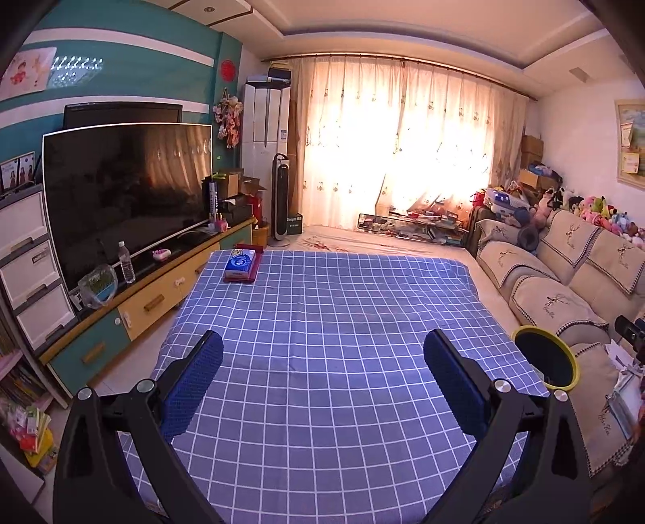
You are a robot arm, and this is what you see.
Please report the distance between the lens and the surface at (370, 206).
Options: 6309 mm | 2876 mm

2876 mm

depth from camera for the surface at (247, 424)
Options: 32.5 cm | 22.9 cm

22.9 cm

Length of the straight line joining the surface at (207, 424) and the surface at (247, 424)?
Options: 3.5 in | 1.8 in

1.8 in

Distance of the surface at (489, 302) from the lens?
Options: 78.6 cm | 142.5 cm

142.5 cm

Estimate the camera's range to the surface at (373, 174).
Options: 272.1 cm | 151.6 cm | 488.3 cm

272.1 cm

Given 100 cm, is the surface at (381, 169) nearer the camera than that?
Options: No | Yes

No

